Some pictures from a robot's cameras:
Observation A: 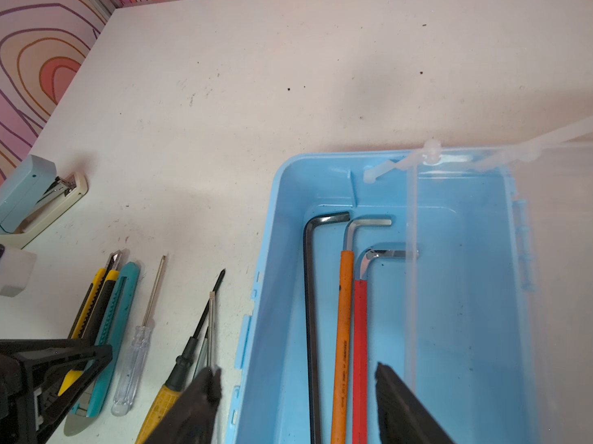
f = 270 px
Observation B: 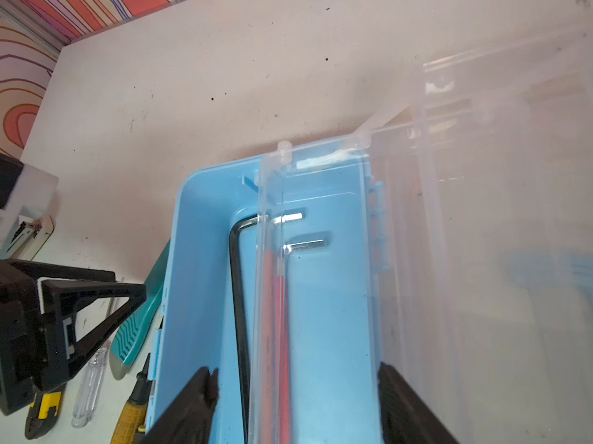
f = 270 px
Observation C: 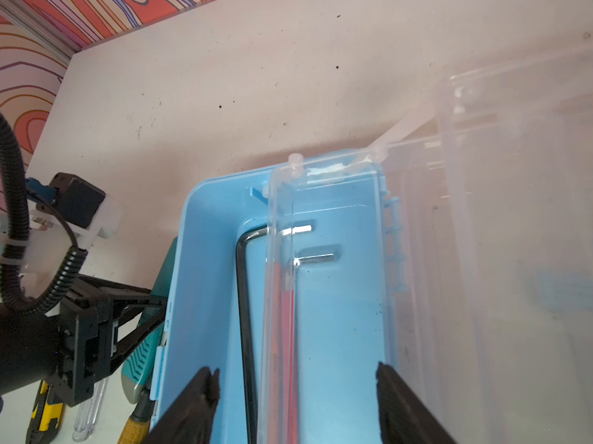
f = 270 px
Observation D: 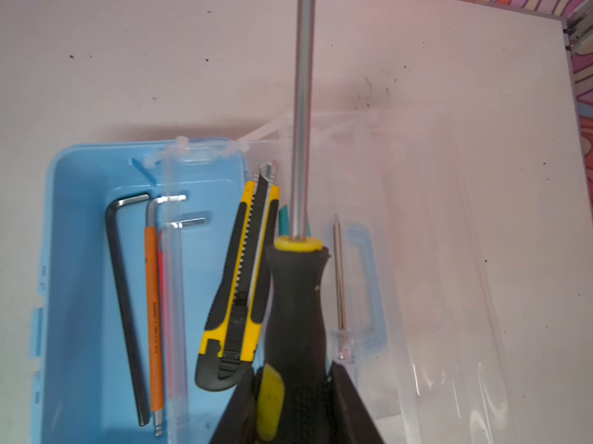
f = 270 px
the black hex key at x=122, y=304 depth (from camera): 10 in
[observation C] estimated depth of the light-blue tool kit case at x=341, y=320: 8 in
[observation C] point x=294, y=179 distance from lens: 6 in
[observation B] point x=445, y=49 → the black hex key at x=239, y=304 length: 11 in
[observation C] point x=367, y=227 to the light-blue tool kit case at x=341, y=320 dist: 3 in
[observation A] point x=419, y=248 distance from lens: 9 in
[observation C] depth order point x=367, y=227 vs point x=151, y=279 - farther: point x=151, y=279
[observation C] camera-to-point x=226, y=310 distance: 10 in
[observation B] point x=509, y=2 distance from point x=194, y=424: 14 in
